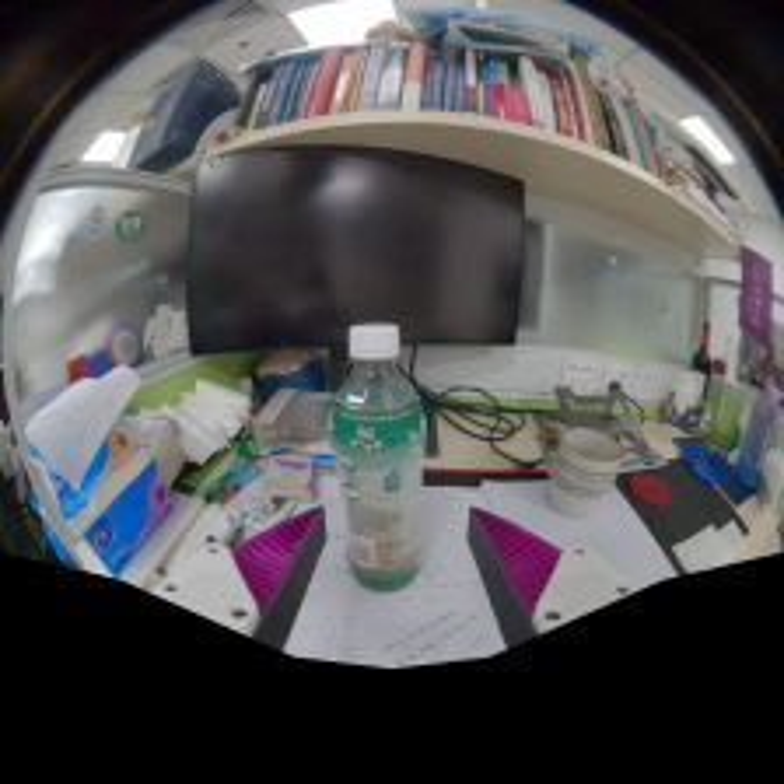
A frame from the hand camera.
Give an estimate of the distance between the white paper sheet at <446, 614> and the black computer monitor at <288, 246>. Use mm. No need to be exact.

472 mm

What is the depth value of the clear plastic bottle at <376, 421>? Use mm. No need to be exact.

167 mm

